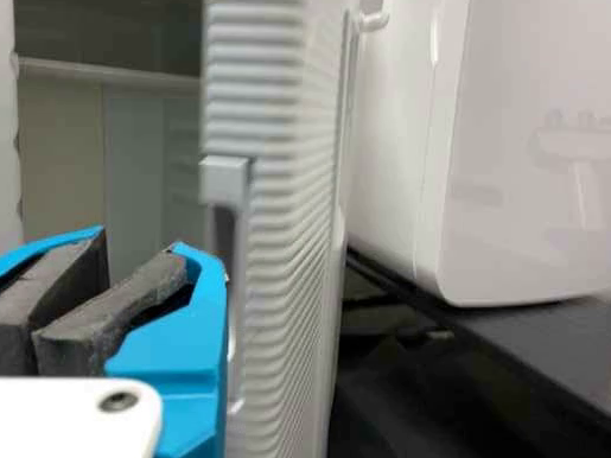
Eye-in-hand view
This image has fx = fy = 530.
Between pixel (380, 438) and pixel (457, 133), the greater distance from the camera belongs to pixel (380, 438).
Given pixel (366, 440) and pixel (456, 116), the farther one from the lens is pixel (366, 440).
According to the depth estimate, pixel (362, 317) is 74.1 centimetres from the camera.
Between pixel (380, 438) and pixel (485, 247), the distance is 19.4 centimetres.
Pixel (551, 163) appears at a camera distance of 46.7 centimetres.
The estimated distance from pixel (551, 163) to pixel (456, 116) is 10.8 centimetres.
